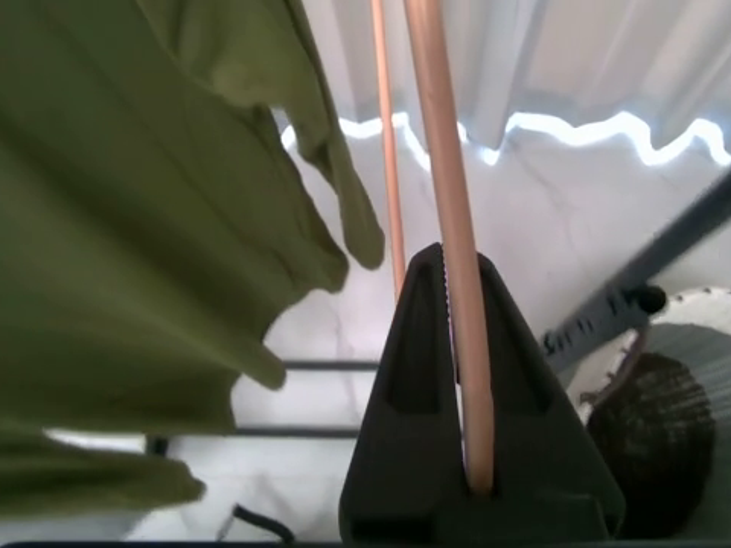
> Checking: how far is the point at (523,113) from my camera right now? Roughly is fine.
48 inches.
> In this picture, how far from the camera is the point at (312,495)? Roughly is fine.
41 inches.
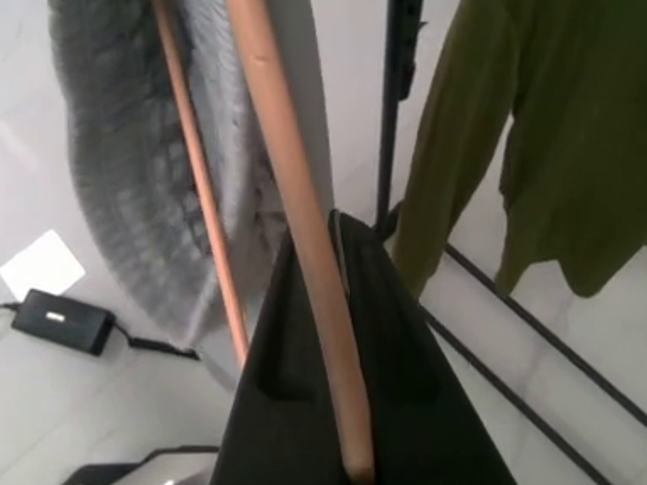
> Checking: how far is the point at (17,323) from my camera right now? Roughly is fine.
44 inches.
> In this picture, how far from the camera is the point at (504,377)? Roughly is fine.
43 inches.
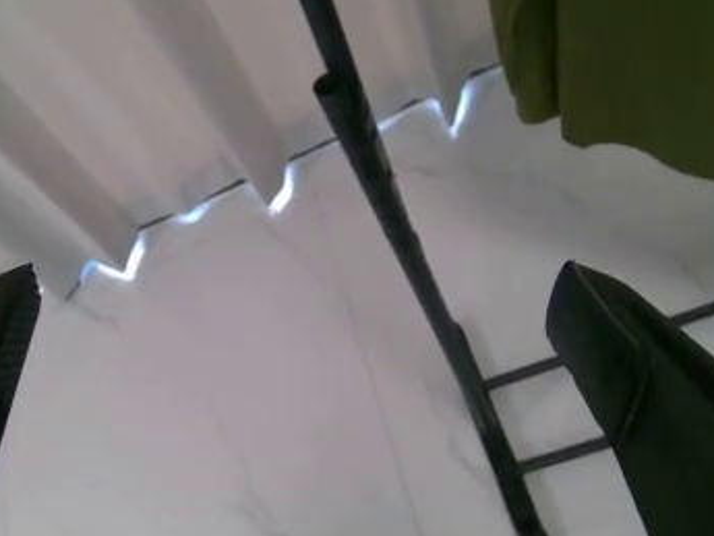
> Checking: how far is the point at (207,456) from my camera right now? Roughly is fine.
48 inches.
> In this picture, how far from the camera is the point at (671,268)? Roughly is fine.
46 inches.
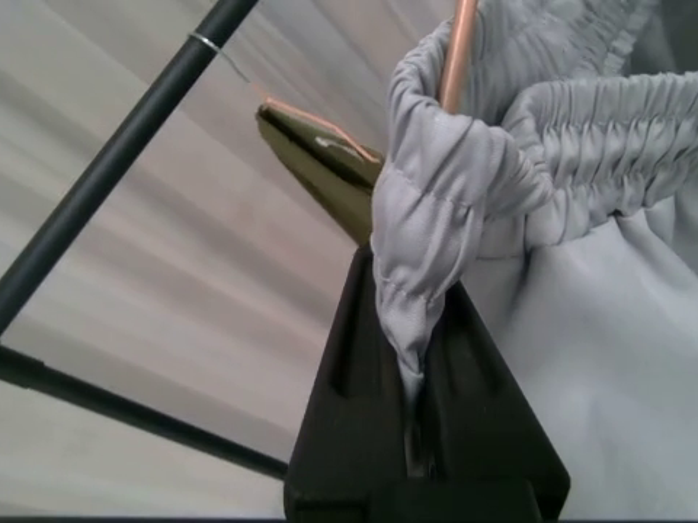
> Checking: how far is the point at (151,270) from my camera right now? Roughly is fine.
43 inches.
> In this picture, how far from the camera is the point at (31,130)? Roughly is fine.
34 inches.
